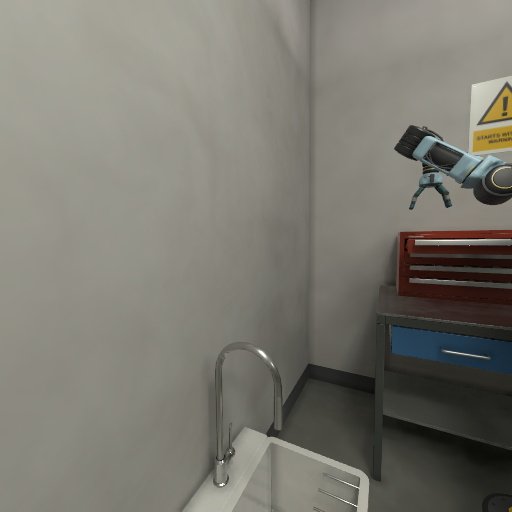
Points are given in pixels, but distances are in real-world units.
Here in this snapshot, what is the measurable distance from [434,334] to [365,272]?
30.86 inches

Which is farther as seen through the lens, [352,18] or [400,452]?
[352,18]

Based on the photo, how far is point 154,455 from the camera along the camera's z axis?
663mm

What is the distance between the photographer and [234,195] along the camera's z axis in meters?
0.981

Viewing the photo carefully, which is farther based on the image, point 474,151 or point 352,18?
point 352,18

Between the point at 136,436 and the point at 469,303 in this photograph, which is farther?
the point at 469,303

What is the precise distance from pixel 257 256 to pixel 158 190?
604 mm

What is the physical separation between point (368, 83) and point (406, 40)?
29.2cm

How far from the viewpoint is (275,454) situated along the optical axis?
100.2 centimetres

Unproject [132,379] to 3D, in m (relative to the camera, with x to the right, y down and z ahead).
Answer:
(-0.295, 0.295, 0.599)

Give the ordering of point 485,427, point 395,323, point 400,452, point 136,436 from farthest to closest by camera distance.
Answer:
point 400,452 → point 485,427 → point 395,323 → point 136,436

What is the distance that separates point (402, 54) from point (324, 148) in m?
0.694

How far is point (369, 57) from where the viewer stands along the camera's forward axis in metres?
1.674

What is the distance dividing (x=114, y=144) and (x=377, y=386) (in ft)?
4.377

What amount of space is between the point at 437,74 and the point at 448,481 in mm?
2180

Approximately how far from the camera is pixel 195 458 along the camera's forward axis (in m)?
0.811

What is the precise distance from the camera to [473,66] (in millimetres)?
1440

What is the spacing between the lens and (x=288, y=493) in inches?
38.79

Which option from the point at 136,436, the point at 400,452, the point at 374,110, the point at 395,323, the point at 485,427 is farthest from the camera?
the point at 374,110

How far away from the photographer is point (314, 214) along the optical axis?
1.916 meters

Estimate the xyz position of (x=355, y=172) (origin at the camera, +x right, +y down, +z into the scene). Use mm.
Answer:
(699, -587, 1764)

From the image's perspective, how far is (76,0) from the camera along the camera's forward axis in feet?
1.553

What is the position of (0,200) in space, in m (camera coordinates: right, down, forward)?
(-0.394, -0.086, 0.387)
